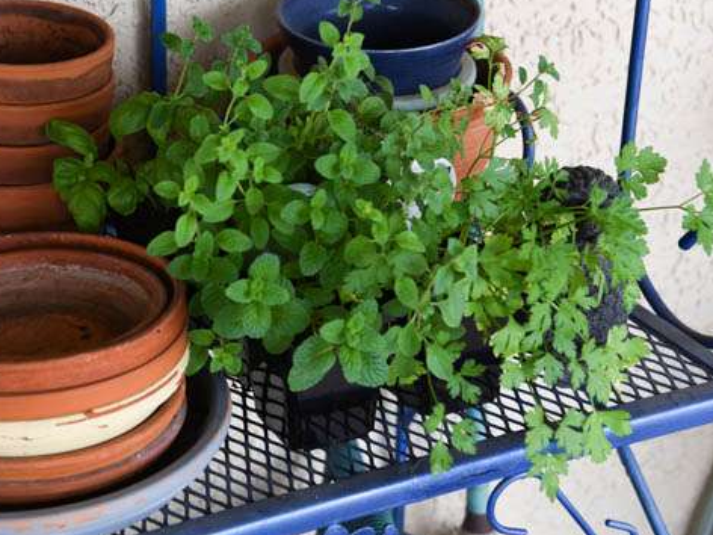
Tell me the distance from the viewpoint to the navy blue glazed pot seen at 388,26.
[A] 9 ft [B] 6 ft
[B]
